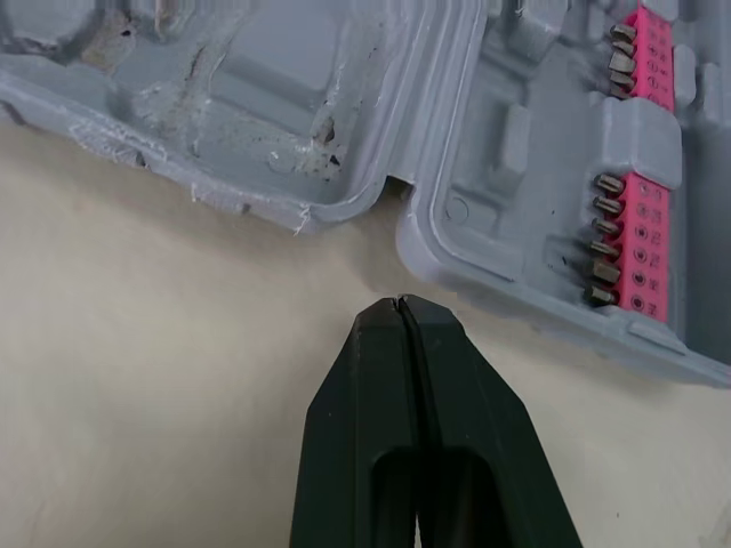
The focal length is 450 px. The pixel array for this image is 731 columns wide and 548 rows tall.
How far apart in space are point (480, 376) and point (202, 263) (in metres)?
0.077

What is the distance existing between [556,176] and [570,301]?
0.042 m

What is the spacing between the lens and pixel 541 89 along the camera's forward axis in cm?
15.2

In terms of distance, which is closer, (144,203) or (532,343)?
(144,203)

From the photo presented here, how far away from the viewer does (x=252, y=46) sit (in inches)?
4.90

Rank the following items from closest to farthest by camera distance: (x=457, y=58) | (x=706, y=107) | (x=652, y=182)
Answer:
(x=457, y=58), (x=652, y=182), (x=706, y=107)

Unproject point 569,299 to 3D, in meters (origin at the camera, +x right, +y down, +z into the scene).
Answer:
(0.062, 0.007, 0.134)

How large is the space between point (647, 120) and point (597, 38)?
0.041 meters

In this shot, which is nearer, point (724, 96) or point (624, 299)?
point (624, 299)

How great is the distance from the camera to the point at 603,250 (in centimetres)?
13.5

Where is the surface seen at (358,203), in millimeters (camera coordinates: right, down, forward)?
(-1, -16, 104)

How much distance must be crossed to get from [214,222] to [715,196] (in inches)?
6.69

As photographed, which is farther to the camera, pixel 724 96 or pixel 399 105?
pixel 724 96

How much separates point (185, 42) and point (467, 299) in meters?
0.101

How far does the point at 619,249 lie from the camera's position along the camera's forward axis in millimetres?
134

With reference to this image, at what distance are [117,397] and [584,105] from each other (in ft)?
0.553

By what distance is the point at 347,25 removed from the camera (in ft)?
0.433

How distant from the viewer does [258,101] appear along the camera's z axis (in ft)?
0.403

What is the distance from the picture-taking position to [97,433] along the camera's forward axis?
9.8 centimetres

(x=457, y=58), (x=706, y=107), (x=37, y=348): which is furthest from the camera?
(x=706, y=107)

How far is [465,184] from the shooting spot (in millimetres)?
132

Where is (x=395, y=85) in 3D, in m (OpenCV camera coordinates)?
(0.009, -0.050, 0.117)

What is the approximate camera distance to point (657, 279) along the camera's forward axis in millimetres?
130
